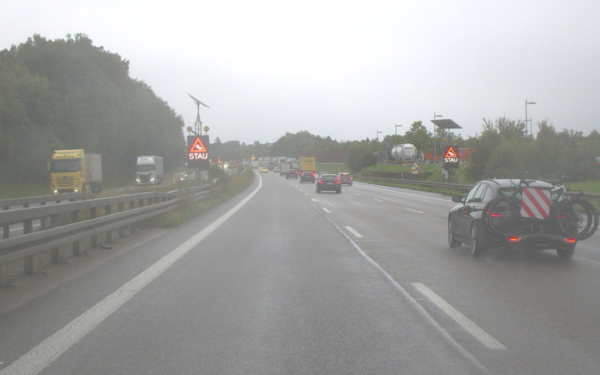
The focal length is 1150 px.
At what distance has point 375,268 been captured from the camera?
1884 cm

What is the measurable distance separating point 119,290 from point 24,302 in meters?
1.61

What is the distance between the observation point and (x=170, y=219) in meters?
32.5

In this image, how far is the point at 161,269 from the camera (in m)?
18.3

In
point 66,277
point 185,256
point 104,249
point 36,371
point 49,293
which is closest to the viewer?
point 36,371

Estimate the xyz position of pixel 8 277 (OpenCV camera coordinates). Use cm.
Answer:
(-385, 118, 1523)

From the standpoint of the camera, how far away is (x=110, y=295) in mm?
14459

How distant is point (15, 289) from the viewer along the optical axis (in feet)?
49.2

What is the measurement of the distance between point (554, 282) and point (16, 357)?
29.7 feet

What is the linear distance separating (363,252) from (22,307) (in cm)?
1027

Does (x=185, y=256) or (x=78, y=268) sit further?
(x=185, y=256)

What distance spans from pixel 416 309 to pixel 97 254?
10.1m

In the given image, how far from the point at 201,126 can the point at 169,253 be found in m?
50.4

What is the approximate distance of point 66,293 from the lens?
15029 mm

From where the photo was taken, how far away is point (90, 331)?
36.9 feet

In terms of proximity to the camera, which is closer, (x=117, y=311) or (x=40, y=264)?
(x=117, y=311)

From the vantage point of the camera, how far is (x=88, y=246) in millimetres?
21272

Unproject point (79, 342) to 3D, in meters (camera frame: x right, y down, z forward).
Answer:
(-1.99, 1.40, 10.41)

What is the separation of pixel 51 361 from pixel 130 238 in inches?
689

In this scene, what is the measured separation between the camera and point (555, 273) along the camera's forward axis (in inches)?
647

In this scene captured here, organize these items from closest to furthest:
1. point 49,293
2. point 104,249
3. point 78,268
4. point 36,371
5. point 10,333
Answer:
point 36,371 → point 10,333 → point 49,293 → point 78,268 → point 104,249

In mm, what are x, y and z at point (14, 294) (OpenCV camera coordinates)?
(-3620, 1343, 14600)
